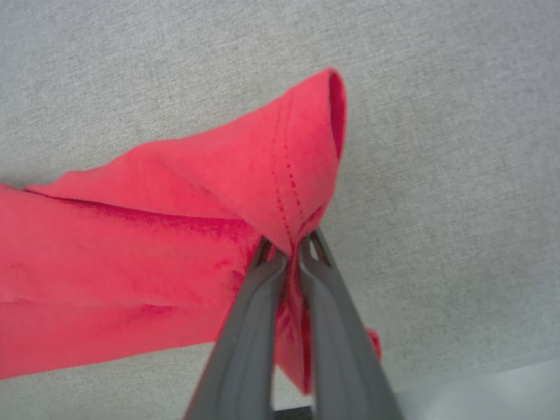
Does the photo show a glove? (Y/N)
N

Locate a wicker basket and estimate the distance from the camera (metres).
can't see any wicker basket

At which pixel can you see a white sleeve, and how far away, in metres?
not in this picture

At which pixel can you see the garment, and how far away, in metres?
(161, 233), 0.174 m

